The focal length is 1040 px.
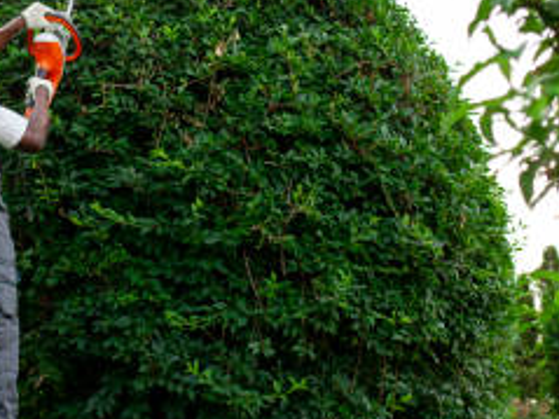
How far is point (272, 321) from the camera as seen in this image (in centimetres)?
576

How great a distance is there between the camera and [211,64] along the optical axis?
598cm

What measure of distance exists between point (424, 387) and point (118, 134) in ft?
8.03

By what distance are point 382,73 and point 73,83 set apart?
190 centimetres

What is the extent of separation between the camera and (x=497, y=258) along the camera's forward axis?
22.4 feet

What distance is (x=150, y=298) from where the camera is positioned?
18.6ft

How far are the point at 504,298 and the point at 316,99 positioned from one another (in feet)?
6.31

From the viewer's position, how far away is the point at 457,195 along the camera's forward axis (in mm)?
6547

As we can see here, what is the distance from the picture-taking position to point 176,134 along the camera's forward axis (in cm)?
595

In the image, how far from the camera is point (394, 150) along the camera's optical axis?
20.2 ft

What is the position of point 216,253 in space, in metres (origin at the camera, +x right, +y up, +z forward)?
(-0.36, -0.25, 5.82)

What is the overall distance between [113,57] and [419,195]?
2.00 meters

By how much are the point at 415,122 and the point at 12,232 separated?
8.24 ft

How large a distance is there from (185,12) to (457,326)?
2539 mm

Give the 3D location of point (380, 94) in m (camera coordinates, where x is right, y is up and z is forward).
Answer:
(0.59, 0.68, 6.29)

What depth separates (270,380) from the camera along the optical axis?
581 centimetres

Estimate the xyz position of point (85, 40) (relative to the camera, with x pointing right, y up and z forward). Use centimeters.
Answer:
(-114, 99, 609)

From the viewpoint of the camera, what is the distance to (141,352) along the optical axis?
5598 millimetres
